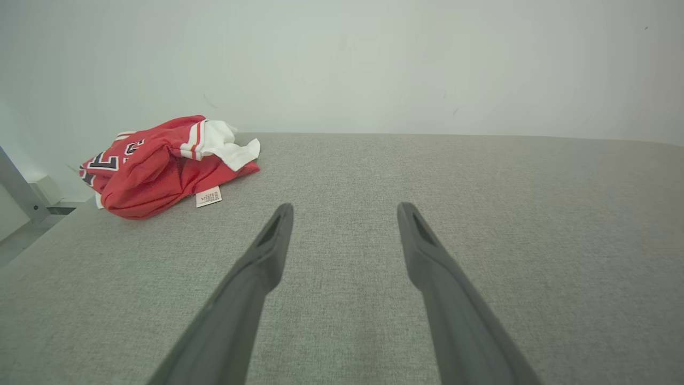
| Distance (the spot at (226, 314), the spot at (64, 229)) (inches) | 13.9 |
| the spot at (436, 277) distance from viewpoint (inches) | 3.0 |
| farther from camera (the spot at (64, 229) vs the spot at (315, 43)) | spot at (315, 43) |
